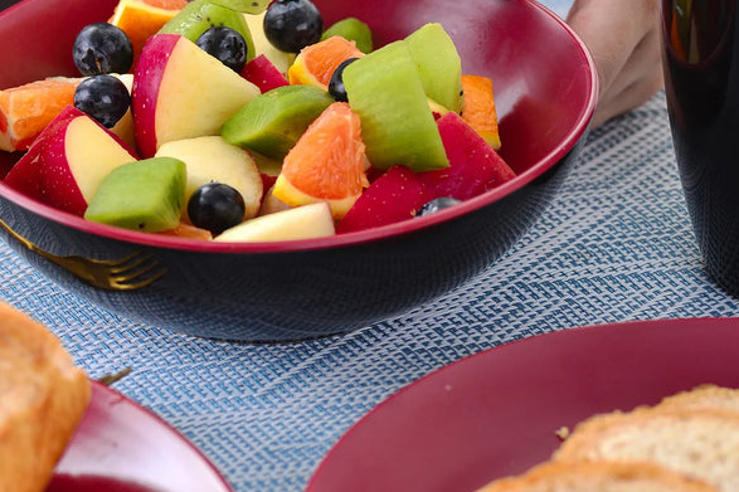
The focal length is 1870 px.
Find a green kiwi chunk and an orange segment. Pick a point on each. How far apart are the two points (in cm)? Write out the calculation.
Green kiwi chunk: at (394, 110), depth ≈ 52.2 cm
Orange segment: at (325, 162), depth ≈ 51.3 cm
Gap in the image plane ≈ 2.4 cm
Depth gap = 52.2 - 51.3 = 0.9 cm
Distance = sqrt(gap in the image plane^2 + depth gap^2) = sqrt(2.4^2 + 0.9^2) = 2.6 cm
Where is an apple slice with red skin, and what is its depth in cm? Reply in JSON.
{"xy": [433, 181], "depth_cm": 52.3}
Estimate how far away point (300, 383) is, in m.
0.51
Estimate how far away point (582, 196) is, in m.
0.58
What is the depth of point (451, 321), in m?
0.53
